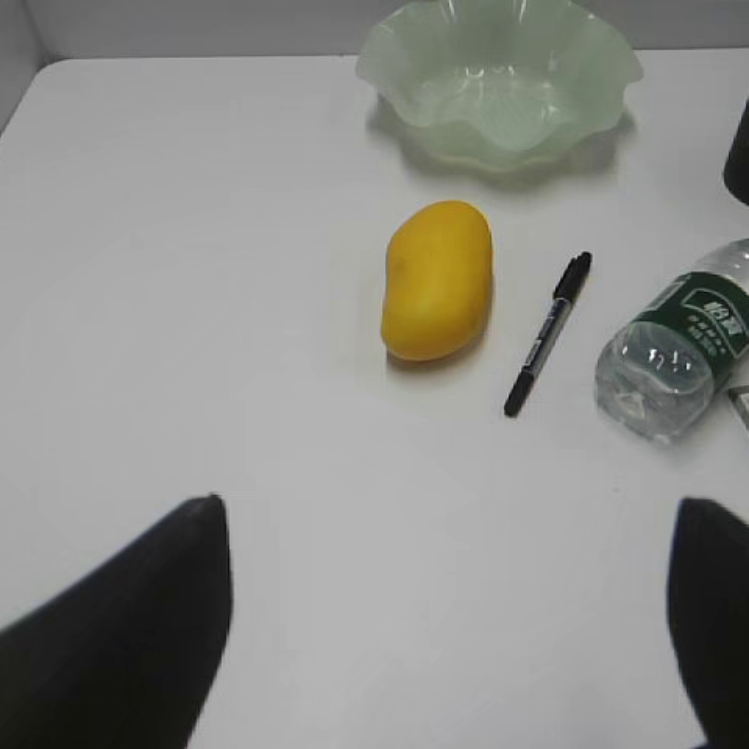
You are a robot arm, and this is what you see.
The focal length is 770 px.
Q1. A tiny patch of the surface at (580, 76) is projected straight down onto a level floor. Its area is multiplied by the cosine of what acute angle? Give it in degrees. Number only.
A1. 57

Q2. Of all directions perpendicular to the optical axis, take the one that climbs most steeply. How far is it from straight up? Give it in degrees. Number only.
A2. 51

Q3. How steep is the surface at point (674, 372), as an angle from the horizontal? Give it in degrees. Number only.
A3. 39

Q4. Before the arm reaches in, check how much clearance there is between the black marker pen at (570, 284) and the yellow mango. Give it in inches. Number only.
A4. 1

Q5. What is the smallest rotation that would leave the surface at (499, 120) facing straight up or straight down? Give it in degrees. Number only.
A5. 1

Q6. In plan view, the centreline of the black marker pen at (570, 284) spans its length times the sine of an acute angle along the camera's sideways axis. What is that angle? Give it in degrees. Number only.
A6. 31

